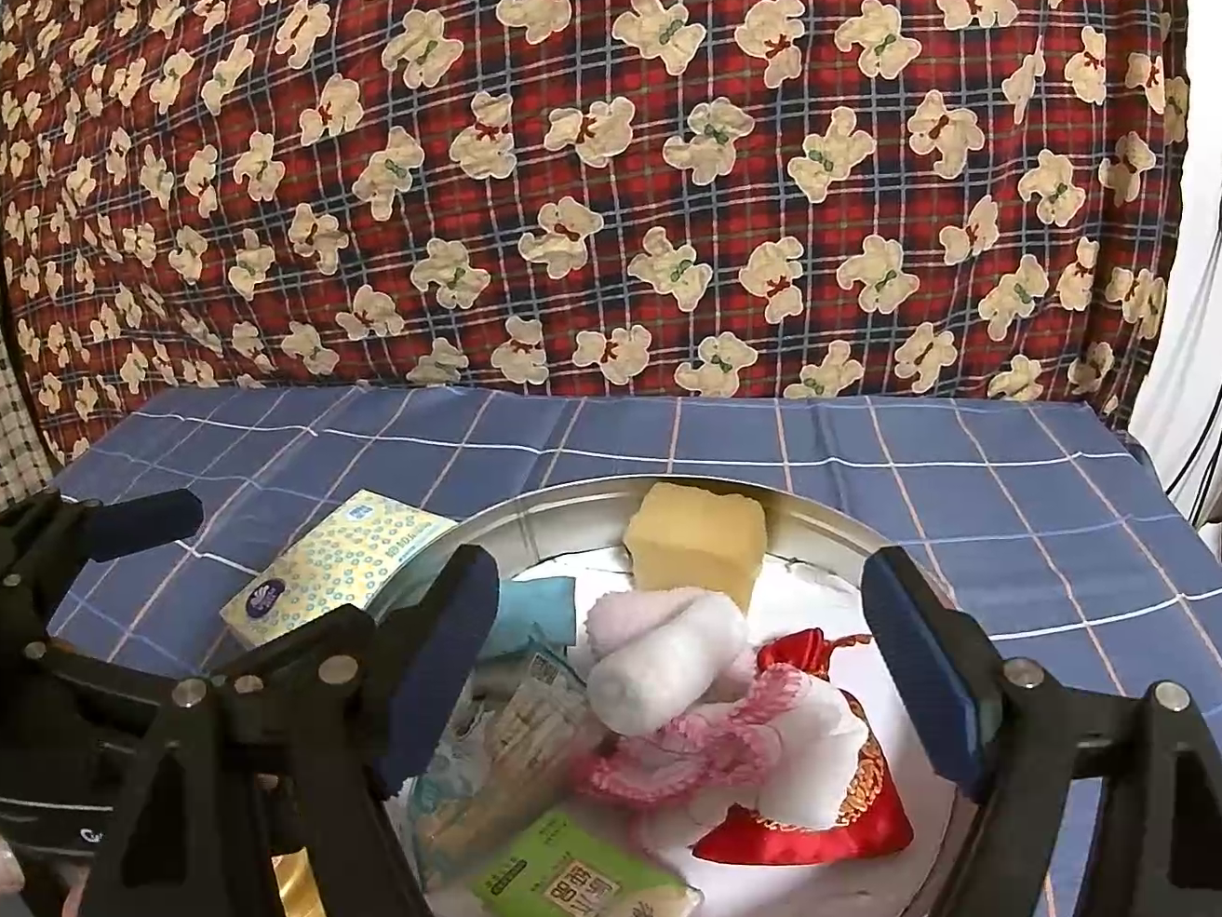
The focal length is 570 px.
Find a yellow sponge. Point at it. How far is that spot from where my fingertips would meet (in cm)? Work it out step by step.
Where the fingertips would meet: pixel (683, 557), depth ≈ 12.9 cm
Yellow sponge: pixel (697, 542), depth ≈ 27.5 cm
Forward = object depth − fingertip depth = 27.5 − 12.9 = 14.6 cm
Right of the fingertips ≈ 0.8 cm
Down from the fingertips ≈ 3.3 cm
Straight-line distance = √(forward² + right² + down²) = √(14.6² + 0.8² + 3.3²) = 15.0 cm
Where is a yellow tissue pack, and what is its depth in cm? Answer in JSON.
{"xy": [337, 574], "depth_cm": 24.5}
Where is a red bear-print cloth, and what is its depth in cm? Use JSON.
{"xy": [579, 86], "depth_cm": 40.6}
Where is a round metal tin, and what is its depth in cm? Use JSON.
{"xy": [821, 519], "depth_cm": 29.2}
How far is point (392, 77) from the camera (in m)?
0.386
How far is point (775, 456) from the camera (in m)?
0.454
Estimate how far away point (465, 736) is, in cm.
18.4
